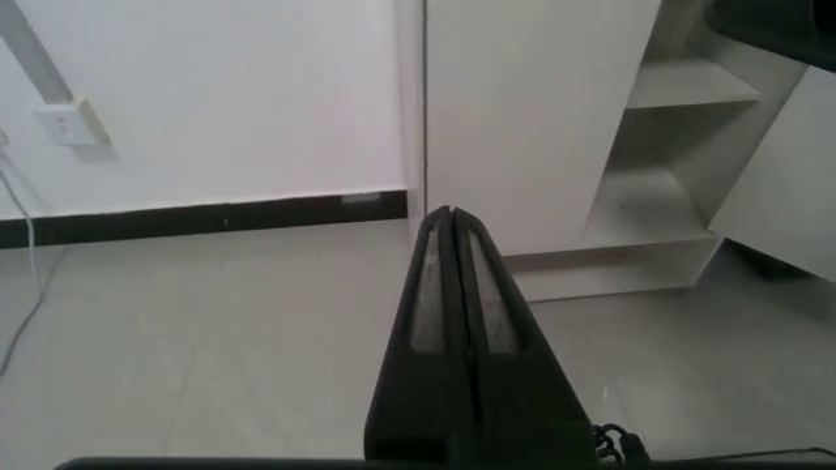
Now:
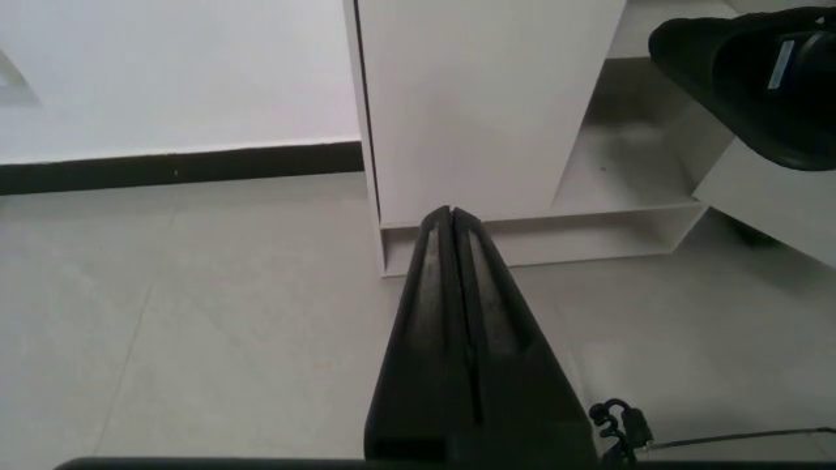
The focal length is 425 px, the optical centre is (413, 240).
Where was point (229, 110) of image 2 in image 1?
[281, 163]
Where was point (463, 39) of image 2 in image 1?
[506, 90]
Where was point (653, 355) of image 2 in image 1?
[688, 382]
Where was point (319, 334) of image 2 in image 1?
[365, 366]
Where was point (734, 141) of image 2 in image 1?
[744, 170]
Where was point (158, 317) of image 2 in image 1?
[211, 352]
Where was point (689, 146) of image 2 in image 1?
[700, 185]
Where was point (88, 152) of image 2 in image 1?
[150, 202]
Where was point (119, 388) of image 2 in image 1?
[174, 418]
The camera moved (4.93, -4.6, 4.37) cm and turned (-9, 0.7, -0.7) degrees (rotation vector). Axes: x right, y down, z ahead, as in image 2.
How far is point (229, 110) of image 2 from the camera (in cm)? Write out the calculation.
Same point in image 1: (281, 163)
Lens distortion: small
Without the rotation = (281, 163) rotated by (9, -0.7, 0.7) degrees = (271, 89)
Disparity in x = 271 - 229 = 42 px
Pixels from centre = 271 - 413 = -142 px
Depth = (focal length * move right - pixels from centre * move ahead) / disparity = (425 * 4.93 - (-142) * 4.37) / 42 = (2095.25 - (-620.54)) / 42 = 2715.79 / 42 = 64.7 cm
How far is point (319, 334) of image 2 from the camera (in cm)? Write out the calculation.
Same point in image 1: (365, 366)
Lens distortion: small
Without the rotation = (365, 366) rotated by (9, -0.7, 0.7) degrees = (360, 296)
Disparity in x = 360 - 319 = 41 px
Pixels from centre = 360 - 413 = -53 px
Depth = (focal length * move right - pixels from centre * move ahead) / disparity = (425 * 4.93 - (-53) * 4.37) / 41 = (2095.25 - (-231.61)) / 41 = 2326.86 / 41 = 56.8 cm
